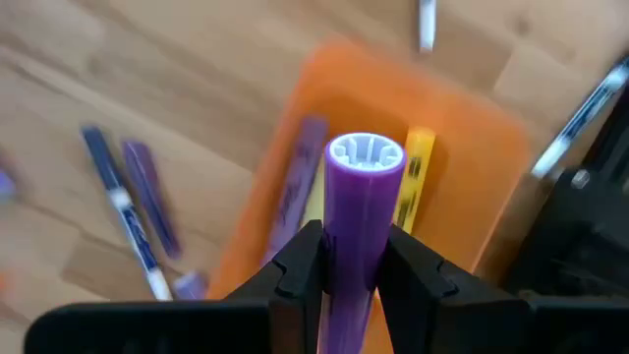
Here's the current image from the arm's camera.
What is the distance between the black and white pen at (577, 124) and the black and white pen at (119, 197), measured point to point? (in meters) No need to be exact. ~0.33 m
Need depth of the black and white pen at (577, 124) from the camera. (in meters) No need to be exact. About 0.23 m from the camera.
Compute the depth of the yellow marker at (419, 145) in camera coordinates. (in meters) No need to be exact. Estimated at 0.21 m.
